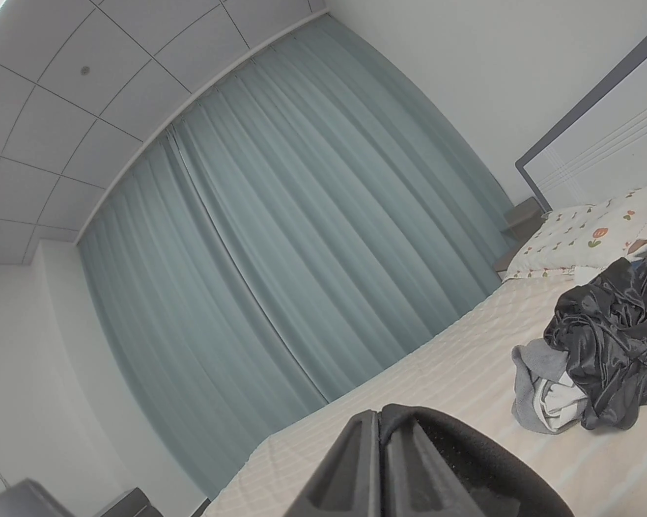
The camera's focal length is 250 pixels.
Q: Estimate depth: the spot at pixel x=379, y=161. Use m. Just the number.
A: 1.56
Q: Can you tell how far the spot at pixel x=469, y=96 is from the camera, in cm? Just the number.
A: 111
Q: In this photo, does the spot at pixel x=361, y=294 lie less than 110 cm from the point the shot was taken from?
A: No.
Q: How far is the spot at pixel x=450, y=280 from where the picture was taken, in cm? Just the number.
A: 138
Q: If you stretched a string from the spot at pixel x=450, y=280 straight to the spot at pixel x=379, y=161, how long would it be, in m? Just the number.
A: 0.87
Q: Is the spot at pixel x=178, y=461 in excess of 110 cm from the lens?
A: Yes.
